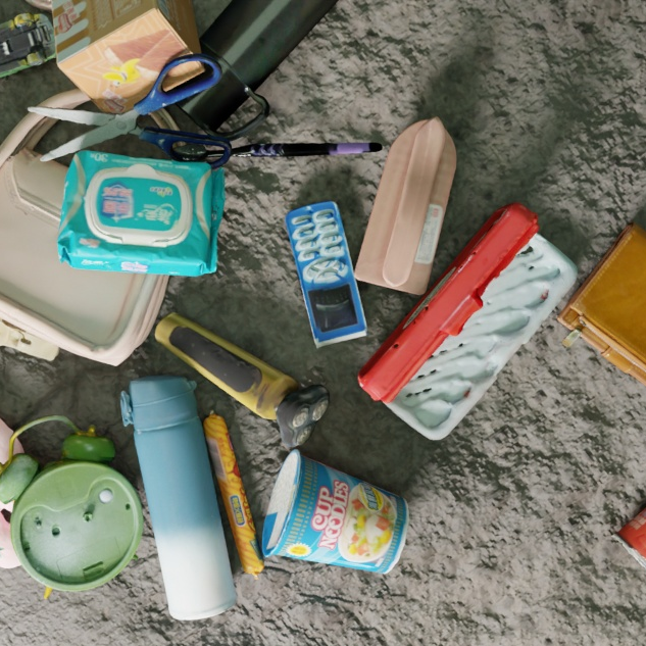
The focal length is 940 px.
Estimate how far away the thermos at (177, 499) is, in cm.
84.7
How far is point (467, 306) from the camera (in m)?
0.748
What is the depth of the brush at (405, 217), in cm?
79.7
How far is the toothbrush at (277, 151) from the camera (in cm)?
81.1
